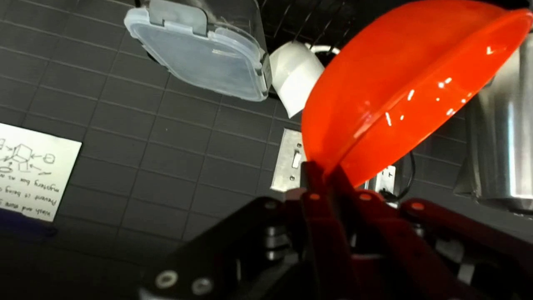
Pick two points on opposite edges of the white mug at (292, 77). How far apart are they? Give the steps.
Real span ≈ 9.5 cm
Edge pixels: (284, 106), (302, 44)
Apparent span = √((302 − 284)² + (106 − 44)²) = 65 px
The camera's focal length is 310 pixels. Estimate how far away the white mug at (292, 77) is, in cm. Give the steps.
Depth = focal length × real span / apparent span = 310 × 9.5 / 65 = 45.3 cm
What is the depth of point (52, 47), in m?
0.511
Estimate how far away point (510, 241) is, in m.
0.099
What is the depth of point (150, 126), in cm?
51.6
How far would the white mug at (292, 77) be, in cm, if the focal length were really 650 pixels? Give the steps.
Depth = focal length × real span / apparent span = 650 × 9.5 / 65 = 95.0 cm
